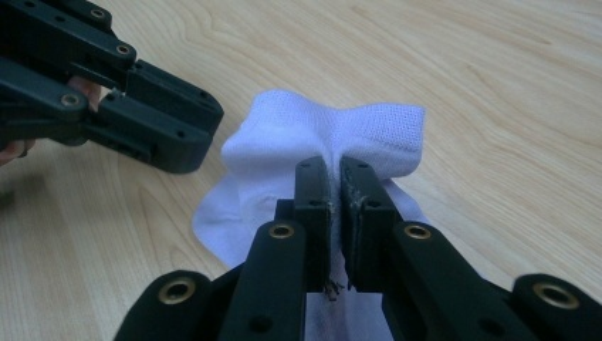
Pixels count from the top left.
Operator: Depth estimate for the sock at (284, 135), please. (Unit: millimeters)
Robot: 98 mm.
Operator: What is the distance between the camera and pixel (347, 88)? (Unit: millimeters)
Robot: 217 mm.
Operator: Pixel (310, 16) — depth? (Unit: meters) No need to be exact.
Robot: 0.27 m.
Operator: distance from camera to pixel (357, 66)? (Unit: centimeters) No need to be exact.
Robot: 23 cm.
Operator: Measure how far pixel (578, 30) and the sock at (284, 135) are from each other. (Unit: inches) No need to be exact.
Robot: 10 in.
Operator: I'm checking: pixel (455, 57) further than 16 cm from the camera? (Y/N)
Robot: Y.
